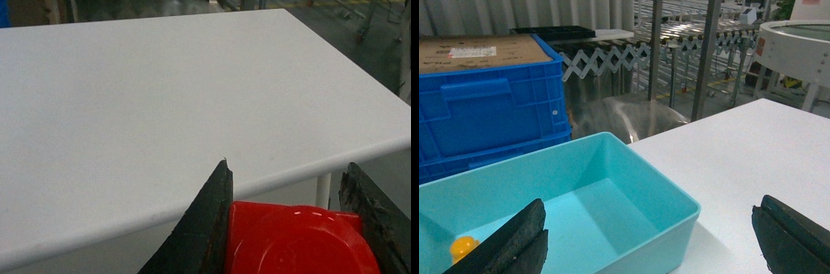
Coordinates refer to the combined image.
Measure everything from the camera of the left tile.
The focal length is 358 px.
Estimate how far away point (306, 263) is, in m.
0.06
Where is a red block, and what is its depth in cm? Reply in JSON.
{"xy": [306, 253], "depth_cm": 6.5}
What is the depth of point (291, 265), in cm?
6.4
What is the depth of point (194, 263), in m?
0.06
